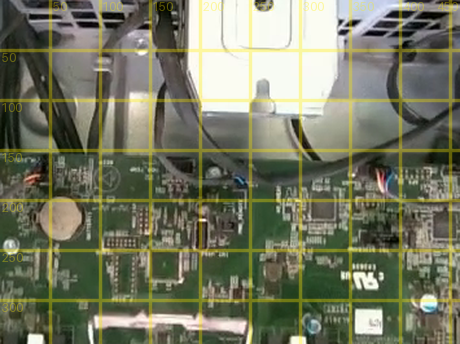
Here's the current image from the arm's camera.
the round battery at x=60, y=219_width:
21 mm
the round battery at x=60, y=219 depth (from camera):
237 mm
